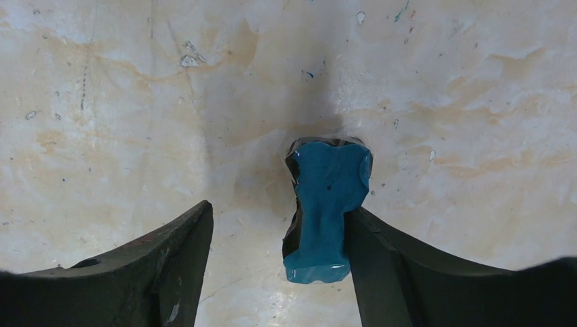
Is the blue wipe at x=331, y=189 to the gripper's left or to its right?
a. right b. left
a
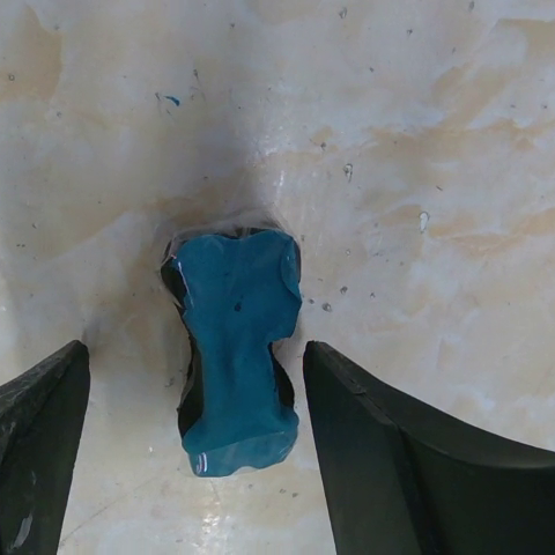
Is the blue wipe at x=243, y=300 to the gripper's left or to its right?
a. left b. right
b
